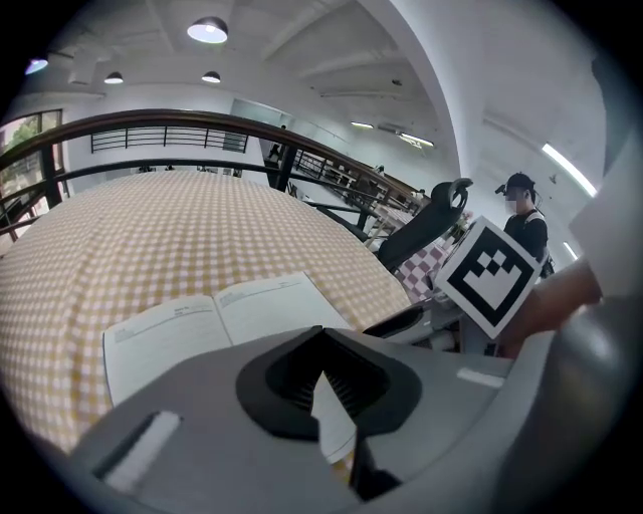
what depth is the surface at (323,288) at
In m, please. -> 0.267 metres.
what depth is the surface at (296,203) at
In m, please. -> 0.520 metres.
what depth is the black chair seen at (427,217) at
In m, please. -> 0.633 metres.
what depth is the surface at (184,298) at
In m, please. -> 0.152 metres.
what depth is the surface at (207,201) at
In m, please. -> 0.327 metres.
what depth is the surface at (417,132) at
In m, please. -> 4.023 metres.
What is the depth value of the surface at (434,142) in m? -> 3.868 metres.
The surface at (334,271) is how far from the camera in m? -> 0.314 metres.
